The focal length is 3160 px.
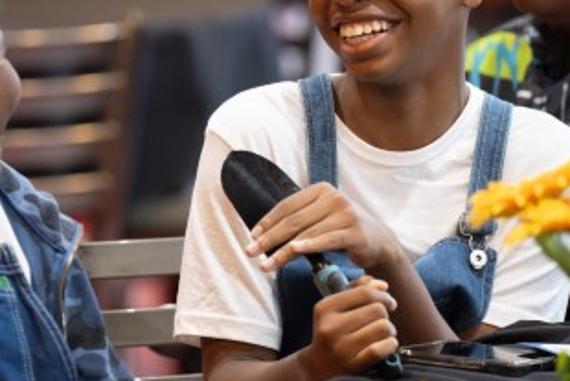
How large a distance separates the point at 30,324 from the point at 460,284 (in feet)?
1.79

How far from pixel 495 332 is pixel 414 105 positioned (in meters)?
0.44

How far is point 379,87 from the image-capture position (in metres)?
3.70

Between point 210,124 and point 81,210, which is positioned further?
point 81,210

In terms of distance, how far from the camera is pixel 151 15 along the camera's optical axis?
23.9 feet

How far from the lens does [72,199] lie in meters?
6.69

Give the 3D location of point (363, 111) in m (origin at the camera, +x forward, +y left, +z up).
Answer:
(3.70, -0.09, 0.09)

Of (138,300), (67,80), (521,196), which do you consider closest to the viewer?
(521,196)

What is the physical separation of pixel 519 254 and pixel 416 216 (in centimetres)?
13

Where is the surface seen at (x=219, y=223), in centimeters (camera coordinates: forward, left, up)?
(349, 7, -4)

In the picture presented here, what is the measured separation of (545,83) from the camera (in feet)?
15.0

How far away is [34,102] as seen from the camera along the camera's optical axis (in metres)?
6.36

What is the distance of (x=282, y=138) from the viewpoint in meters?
3.60

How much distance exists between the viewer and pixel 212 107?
23.4 feet

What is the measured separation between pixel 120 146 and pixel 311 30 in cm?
224

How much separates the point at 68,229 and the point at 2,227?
156 millimetres

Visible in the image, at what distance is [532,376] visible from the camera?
9.81 feet

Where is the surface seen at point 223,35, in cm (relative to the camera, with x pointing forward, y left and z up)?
(733, 14, 36)

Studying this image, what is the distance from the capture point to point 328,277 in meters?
3.10

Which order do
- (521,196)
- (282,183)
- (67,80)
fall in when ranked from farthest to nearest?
(67,80), (282,183), (521,196)

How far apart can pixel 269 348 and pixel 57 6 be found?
4.26 meters

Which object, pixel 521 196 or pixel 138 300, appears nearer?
pixel 521 196
